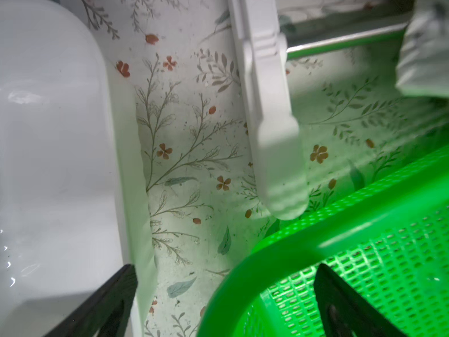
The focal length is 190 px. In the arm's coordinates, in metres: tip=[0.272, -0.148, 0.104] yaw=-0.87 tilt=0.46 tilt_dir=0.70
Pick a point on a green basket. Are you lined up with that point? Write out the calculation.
Green basket: at (381, 246)
Going straight down, the gripper lands at: (224, 273)
Gap right in the picture ≈ 0.144 m
Gap up in the picture ≈ -0.020 m, ignoring height (the point only appears above the landing spot because of the viewpoint)
Picture right, in the arm's axes = (cos(yaw), sin(yaw)) = (cos(-0.87), sin(-0.87)) = (0.645, -0.764)
Picture up, in the arm's axes = (-sin(yaw), cos(yaw)) = (0.764, 0.645)
Move = gap right × picture right + gap up × picture up = 0.144 × (0.645, -0.764) + (-0.020) × (0.764, 0.645) = (0.078, -0.123) m
New position = tip + move = (0.272, -0.148) + (0.078, -0.123) = (0.350, -0.271) m
Distance to move = √(0.078² + (-0.123)²) = 0.146 m
Lined up (within 0.02 m)? 0.146 ≥ 0.02, so no
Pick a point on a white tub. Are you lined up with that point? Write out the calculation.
White tub: at (23, 141)
Going straight down, the gripper lands at: (224, 273)
Gap right in the picture ≈ -0.184 m
Gap up in the picture ≈ 0.069 m
Picture right, in the arm's axes = (cos(yaw), sin(yaw)) = (cos(-0.87), sin(-0.87)) = (0.645, -0.764)
Picture up, in the arm's axes = (-sin(yaw), cos(yaw)) = (0.764, 0.645)
Move = gap right × picture right + gap up × picture up = -0.184 × (0.645, -0.764) + 0.069 × (0.764, 0.645) = (-0.066, 0.185) m
New position = tip + move = (0.272, -0.148) + (-0.066, 0.185) = (0.206, 0.037) m
Distance to move = √((-0.066)² + 0.185²) = 0.196 m
Lined up (within 0.02 m)? 0.196 ≥ 0.02, so no
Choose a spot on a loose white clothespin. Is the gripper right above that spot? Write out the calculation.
Loose white clothespin: at (271, 120)
Going straight down, the gripper lands at: (224, 273)
Gap right in the picture ≈ 0.033 m
Gap up in the picture ≈ 0.078 m
Picture right, in the arm's axes = (cos(yaw), sin(yaw)) = (cos(-0.87), sin(-0.87)) = (0.645, -0.764)
Picture up, in the arm's axes = (-sin(yaw), cos(yaw)) = (0.764, 0.645)
Move = gap right × picture right + gap up × picture up = 0.033 × (0.645, -0.764) + 0.078 × (0.764, 0.645) = (0.081, 0.025) m
New position = tip + move = (0.272, -0.148) + (0.081, 0.025) = (0.353, -0.123) m
Distance to move = √(0.081² + 0.025²) = 0.085 m
Lined up (within 0.02 m)? 0.085 ≥ 0.02, so no
